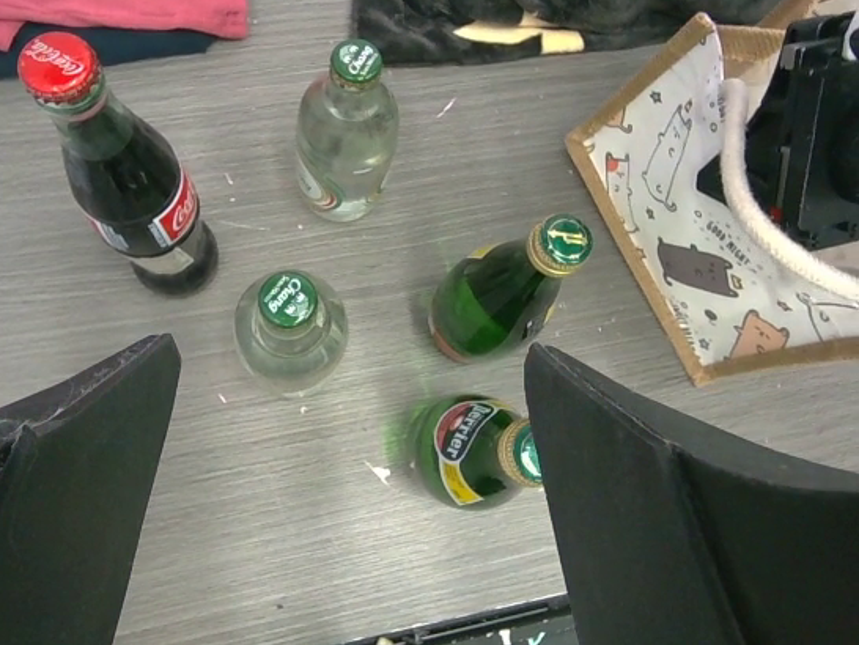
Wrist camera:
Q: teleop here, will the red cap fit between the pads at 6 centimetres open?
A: yes
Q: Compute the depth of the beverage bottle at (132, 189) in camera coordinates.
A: 29 centimetres, roughly.
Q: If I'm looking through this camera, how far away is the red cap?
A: Depth: 22 centimetres.
